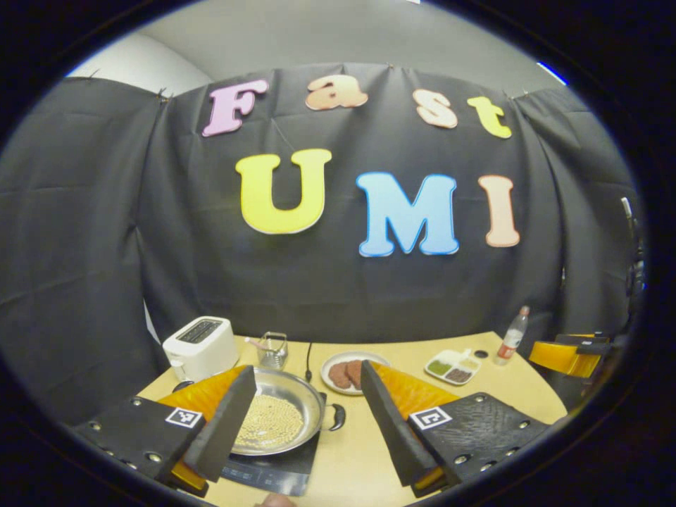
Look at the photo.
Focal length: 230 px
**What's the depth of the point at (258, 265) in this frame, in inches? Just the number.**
30.6

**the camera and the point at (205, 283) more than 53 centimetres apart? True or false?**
True.

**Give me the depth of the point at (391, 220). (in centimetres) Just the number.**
77.4

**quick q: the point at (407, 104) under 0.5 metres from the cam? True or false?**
False.

